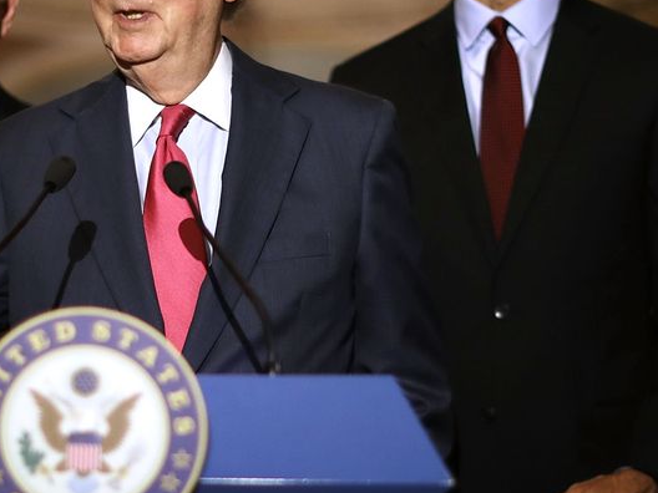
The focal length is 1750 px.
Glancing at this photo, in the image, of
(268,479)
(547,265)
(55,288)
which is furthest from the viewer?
(547,265)

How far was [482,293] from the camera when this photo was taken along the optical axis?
8.01ft

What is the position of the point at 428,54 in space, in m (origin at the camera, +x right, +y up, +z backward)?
(0.15, 0.29, -2.61)

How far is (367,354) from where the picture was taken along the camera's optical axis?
2000 millimetres

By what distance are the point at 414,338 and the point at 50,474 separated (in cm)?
67

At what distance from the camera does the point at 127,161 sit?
2.00 m

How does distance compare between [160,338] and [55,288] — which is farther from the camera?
[55,288]

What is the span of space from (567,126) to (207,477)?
1.18 metres

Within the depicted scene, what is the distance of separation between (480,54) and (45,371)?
131 cm

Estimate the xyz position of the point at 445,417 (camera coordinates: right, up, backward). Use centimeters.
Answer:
(14, -20, -206)

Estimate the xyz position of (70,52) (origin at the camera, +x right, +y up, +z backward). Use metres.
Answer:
(-2.40, 1.80, -16.16)

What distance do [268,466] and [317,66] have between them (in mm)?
14750

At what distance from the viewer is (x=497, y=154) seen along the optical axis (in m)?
2.53

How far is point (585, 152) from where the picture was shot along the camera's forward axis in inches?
97.0

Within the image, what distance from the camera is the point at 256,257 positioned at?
76.5 inches

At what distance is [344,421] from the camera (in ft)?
4.90

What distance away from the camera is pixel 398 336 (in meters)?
2.01

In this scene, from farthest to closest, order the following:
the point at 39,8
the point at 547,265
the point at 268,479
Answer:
the point at 39,8, the point at 547,265, the point at 268,479

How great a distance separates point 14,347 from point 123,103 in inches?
26.0

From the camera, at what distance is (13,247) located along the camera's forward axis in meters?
1.99

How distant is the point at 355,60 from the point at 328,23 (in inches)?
517

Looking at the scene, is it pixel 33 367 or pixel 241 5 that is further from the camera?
pixel 241 5

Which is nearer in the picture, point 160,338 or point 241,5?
point 160,338
